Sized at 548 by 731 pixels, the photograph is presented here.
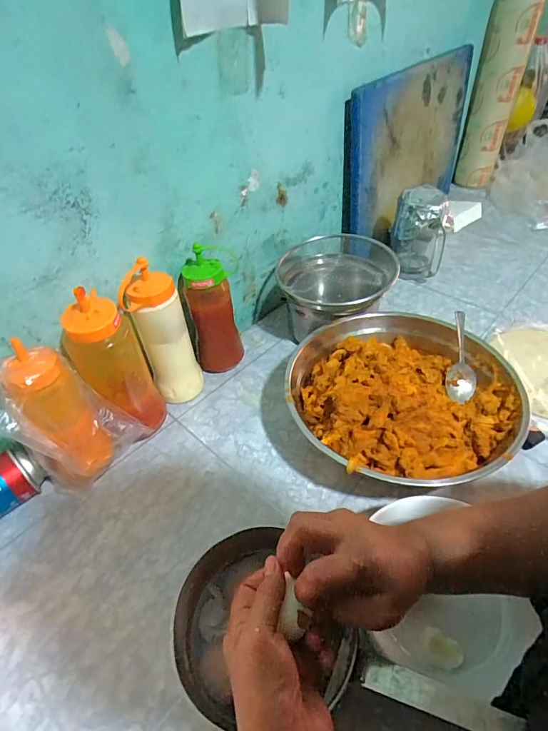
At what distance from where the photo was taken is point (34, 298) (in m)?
0.451

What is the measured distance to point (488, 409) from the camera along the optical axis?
50.2 centimetres

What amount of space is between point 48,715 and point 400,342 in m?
0.584

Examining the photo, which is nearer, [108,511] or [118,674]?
[118,674]

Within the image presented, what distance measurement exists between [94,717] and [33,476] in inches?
10.37

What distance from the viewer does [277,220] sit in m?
0.689

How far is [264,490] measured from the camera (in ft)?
1.641

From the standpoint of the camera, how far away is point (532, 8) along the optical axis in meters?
0.838

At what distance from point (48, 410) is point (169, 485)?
0.563 ft

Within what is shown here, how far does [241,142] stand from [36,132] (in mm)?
265

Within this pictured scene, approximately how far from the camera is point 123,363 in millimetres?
481

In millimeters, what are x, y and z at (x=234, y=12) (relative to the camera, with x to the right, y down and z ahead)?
(-47, -423, 479)

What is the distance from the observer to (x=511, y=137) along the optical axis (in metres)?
1.111

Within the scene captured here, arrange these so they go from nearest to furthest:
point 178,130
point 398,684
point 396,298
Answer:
point 398,684, point 178,130, point 396,298

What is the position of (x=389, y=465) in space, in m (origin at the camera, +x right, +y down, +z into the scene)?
(0.133, 0.114, 0.457)

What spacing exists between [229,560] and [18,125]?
44.0cm

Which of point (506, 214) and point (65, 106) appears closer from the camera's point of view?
point (65, 106)

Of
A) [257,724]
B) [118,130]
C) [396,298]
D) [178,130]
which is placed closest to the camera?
[257,724]

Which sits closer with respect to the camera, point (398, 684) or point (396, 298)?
point (398, 684)

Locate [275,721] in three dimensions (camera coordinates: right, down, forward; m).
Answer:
(0.001, 0.208, 0.233)

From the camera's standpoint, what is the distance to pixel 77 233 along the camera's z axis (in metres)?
0.453

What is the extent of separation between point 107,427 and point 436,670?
1.412 feet

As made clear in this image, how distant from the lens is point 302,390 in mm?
544
